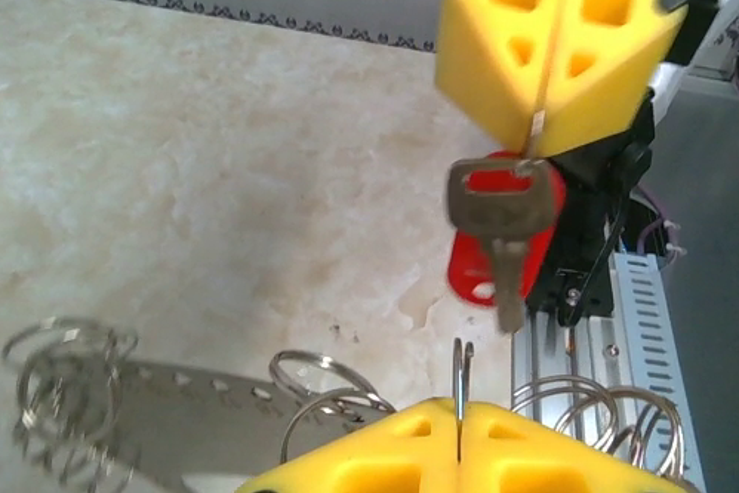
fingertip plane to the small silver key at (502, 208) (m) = 0.05
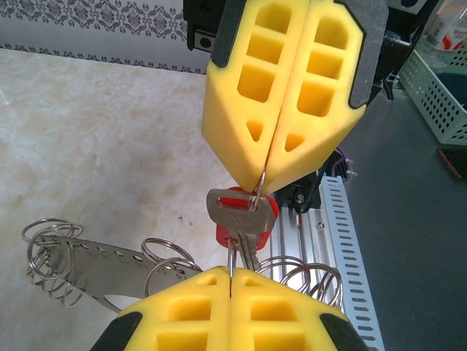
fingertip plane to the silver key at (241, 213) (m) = 0.01
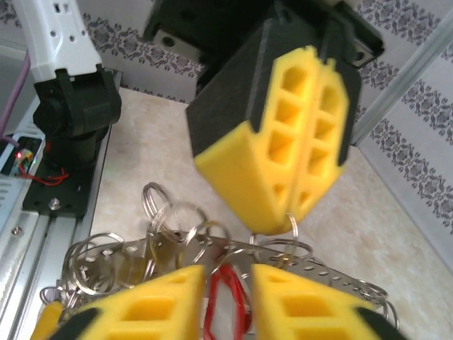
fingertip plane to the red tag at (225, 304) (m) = 0.17
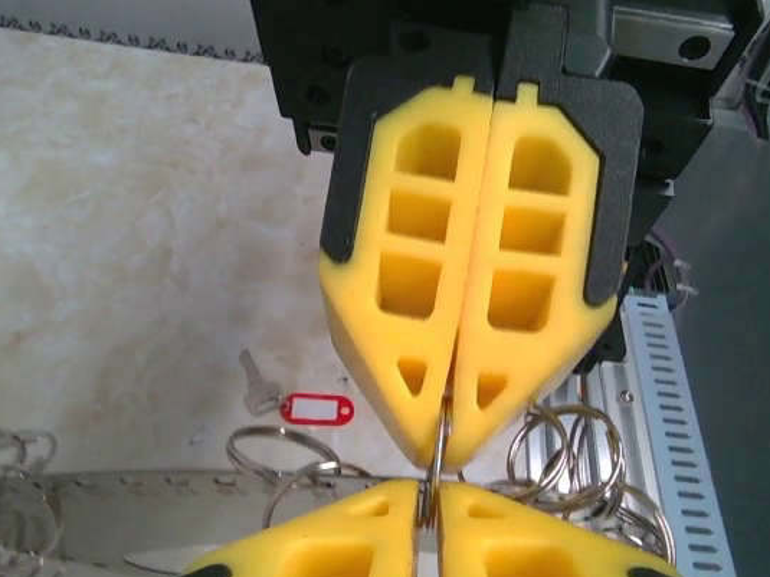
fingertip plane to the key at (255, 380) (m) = 0.26
